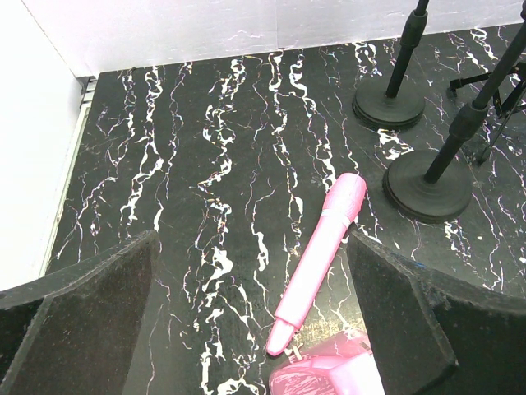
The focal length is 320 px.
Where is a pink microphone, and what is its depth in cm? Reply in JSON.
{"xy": [343, 199], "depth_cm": 39.3}
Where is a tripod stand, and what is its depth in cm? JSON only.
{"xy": [512, 106], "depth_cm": 44.2}
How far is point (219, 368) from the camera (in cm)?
34.8
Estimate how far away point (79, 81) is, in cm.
64.0
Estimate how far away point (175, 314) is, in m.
0.380
